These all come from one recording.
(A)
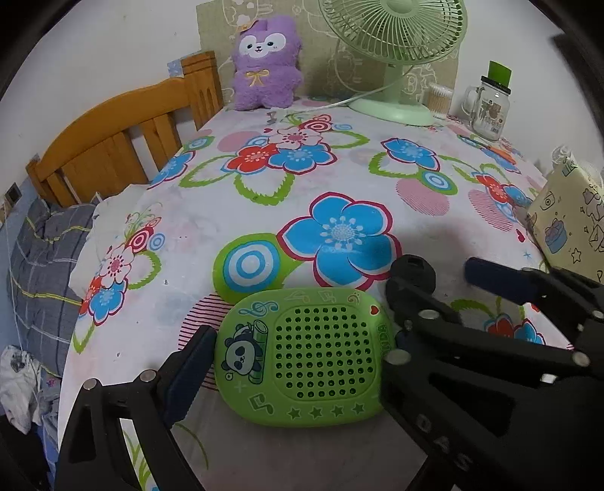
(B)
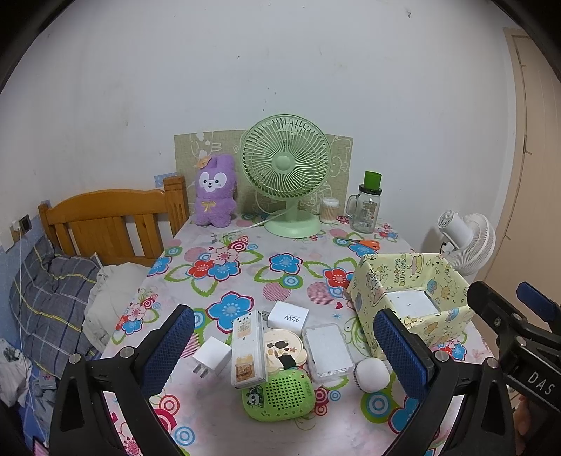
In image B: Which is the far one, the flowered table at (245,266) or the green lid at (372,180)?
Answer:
The green lid, it's more distant.
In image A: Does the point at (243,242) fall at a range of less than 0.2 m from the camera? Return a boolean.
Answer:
true
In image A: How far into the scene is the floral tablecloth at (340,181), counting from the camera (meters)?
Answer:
About 0.200 m from the camera.
